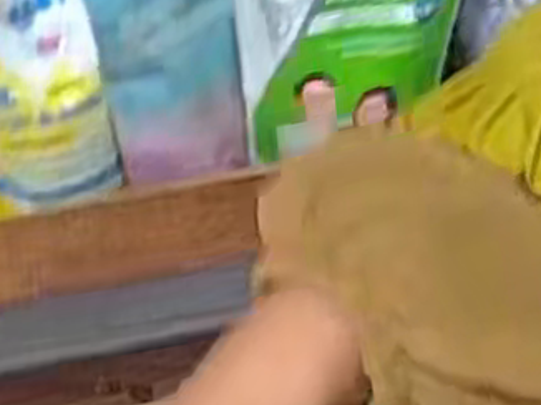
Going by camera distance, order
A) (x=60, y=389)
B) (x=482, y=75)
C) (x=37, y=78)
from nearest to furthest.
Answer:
(x=482, y=75) → (x=37, y=78) → (x=60, y=389)

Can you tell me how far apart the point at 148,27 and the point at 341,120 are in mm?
115

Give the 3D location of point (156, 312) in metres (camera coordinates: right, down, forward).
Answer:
(-0.066, 0.064, 0.727)

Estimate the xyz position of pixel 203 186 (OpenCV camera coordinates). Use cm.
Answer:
(-3.6, -0.9, 67.8)

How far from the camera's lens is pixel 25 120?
2.144 ft

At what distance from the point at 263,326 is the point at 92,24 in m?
0.329

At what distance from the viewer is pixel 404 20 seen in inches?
26.06

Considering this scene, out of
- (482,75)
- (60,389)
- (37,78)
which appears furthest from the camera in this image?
(60,389)

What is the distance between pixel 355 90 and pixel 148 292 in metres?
0.165

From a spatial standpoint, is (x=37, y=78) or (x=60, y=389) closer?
(x=37, y=78)

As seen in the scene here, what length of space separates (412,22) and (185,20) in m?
0.121

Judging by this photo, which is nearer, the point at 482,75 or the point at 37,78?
the point at 482,75

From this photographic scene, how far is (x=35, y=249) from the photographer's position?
0.670 meters

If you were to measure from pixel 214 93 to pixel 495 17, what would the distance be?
0.533 ft

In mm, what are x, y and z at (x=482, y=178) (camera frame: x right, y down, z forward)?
(67, -8, 390)

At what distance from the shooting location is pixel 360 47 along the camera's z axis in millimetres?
662

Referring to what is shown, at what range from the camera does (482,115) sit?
401mm

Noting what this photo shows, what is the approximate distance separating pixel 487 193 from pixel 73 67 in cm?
32.5

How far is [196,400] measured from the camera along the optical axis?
33.9 centimetres

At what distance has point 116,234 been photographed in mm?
677

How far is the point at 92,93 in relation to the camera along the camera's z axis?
66.0 centimetres

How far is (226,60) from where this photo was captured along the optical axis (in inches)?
27.37
